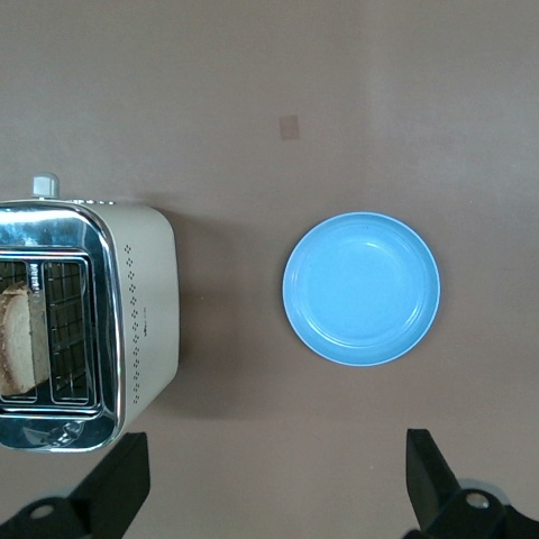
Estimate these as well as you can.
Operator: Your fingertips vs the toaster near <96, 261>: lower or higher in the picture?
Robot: lower
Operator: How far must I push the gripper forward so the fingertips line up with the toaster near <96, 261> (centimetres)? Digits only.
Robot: 24.1
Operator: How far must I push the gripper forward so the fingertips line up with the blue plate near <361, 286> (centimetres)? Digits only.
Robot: 40.5
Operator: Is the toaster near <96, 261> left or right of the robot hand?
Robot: left
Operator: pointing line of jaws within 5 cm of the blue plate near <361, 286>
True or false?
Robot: false
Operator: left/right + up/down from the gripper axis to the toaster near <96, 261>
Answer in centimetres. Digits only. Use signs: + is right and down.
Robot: -18.6, -5.4
